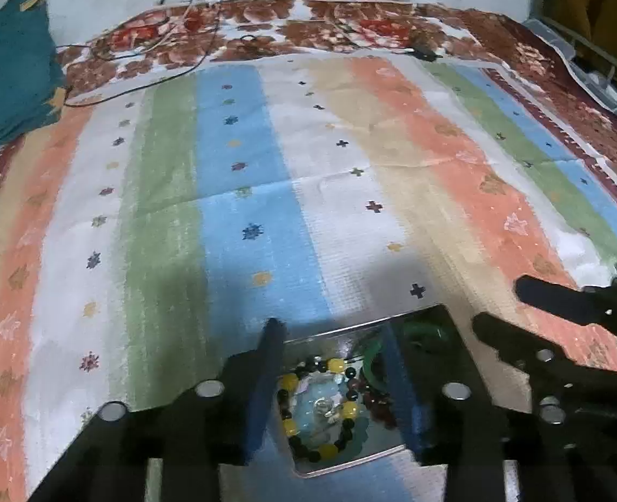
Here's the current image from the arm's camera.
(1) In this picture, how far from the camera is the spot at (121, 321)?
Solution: Approximately 0.278 metres
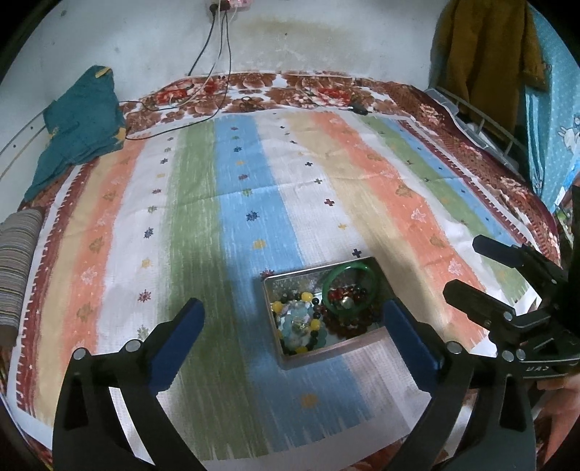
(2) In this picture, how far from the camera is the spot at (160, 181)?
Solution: Approximately 0.407 metres
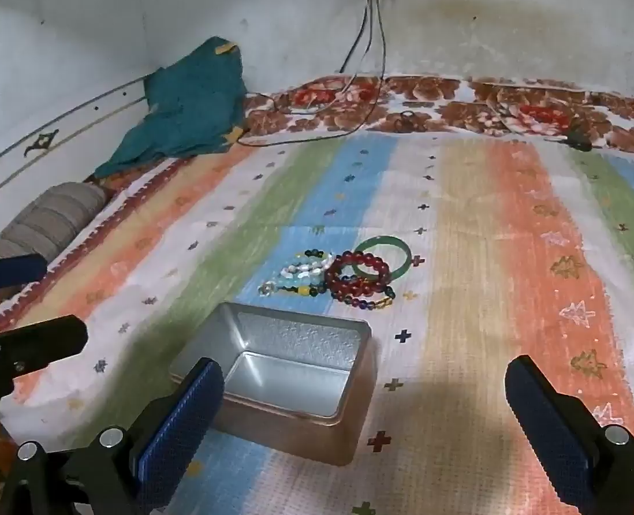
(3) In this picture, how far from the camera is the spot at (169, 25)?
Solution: Approximately 1.101 metres
